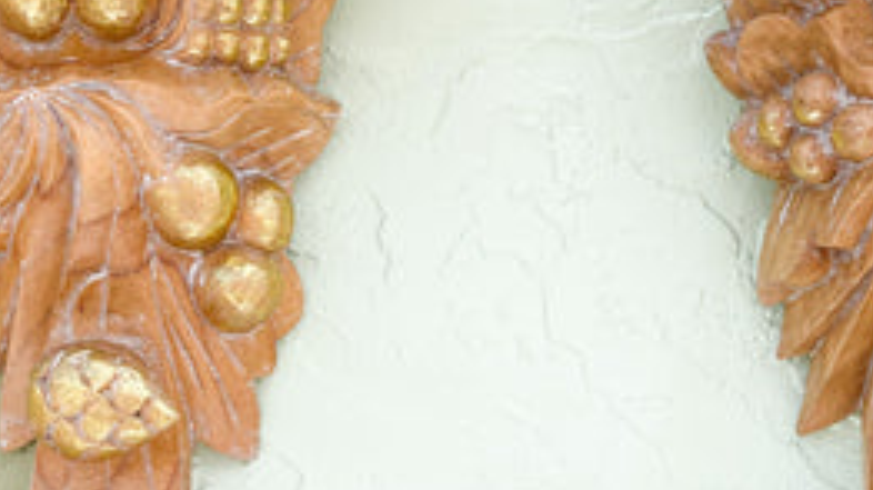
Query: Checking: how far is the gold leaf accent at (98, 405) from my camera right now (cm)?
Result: 69 centimeters.
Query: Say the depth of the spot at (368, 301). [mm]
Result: 763 millimeters.
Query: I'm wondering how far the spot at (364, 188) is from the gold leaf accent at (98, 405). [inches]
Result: 5 inches.
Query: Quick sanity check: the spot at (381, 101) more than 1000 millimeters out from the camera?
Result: No.
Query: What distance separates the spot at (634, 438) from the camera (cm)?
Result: 76 centimeters.
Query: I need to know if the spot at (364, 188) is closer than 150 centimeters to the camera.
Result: Yes.
